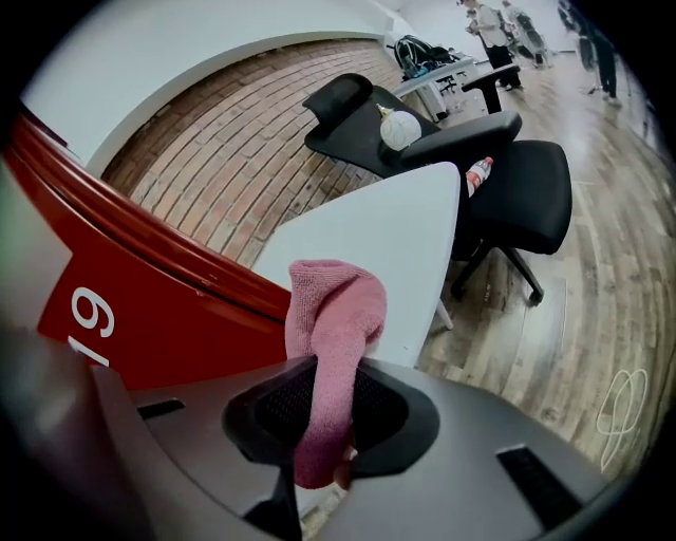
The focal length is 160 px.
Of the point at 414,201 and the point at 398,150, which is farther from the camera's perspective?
the point at 398,150

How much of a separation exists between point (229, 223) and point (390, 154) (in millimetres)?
620

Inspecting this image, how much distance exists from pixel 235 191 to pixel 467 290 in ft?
3.418

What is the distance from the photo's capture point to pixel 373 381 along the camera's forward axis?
7.4 centimetres

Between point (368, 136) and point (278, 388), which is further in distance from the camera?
point (368, 136)

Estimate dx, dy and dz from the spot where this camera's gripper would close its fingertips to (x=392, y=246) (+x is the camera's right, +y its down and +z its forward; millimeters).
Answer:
(60, -81, 36)

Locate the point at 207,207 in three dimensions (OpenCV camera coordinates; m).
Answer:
(-0.435, -0.234, 0.433)

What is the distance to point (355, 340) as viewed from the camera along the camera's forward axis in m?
0.096

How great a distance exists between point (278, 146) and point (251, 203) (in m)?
0.277

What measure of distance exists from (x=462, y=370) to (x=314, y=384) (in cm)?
73.0

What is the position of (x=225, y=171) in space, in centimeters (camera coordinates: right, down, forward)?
(-39.3, -37.4, 44.3)

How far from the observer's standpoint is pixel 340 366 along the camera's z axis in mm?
89

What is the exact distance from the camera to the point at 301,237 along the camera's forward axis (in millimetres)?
326

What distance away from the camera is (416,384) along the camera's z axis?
62 mm

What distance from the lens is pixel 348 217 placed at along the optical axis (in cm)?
22.5

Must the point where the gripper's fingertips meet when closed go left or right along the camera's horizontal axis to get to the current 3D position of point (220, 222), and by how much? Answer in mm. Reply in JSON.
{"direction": "left", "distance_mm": 390}

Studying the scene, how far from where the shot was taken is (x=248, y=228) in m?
0.527

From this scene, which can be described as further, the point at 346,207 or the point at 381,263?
the point at 346,207

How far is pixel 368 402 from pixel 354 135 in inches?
29.55

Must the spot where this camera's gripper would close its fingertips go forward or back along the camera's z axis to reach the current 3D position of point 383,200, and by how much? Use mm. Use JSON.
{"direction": "forward", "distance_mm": 75}

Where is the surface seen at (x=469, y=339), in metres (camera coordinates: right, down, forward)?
(0.557, 0.264, 0.525)

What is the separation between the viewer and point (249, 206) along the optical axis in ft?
1.694

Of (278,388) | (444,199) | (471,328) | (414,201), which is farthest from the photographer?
(471,328)

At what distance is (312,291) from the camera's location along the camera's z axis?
0.107 meters

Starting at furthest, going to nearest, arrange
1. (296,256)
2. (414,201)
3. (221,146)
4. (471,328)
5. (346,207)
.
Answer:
(471,328) → (221,146) → (296,256) → (346,207) → (414,201)

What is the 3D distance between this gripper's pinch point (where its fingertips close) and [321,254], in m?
0.151

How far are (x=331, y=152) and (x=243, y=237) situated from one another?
0.448 meters
